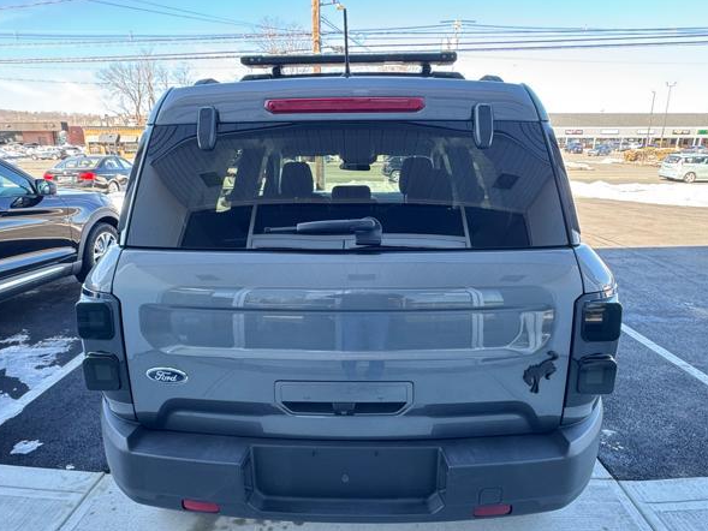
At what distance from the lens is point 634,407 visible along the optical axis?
3276 mm

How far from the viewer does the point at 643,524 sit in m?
2.24

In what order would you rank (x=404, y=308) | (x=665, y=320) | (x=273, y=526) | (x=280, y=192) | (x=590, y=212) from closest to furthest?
(x=404, y=308) → (x=280, y=192) → (x=273, y=526) → (x=665, y=320) → (x=590, y=212)

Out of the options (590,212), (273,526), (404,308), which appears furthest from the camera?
(590,212)

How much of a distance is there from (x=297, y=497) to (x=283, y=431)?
0.24m

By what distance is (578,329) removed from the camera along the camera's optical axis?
154cm

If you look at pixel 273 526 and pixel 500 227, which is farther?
pixel 273 526

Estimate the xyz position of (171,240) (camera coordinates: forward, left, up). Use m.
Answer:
(1.61, 0.64, 0.09)

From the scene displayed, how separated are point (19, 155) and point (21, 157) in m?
3.81

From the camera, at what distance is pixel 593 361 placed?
157 cm

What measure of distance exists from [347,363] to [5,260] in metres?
4.29

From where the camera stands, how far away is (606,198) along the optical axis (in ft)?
57.9

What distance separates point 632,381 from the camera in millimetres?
3650

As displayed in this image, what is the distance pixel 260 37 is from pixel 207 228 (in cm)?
2763

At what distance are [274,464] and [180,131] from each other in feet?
3.99

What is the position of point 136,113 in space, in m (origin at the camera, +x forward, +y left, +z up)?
(51.19, 24.35, 17.02)

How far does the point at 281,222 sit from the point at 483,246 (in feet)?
2.38

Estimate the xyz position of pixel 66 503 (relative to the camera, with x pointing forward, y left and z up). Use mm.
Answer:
(2355, 1477, -1226)

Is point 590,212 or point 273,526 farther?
point 590,212

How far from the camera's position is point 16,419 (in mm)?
3085

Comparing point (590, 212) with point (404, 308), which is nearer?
point (404, 308)

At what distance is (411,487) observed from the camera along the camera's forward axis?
1.58 m

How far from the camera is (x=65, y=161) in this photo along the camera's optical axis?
17.7 metres
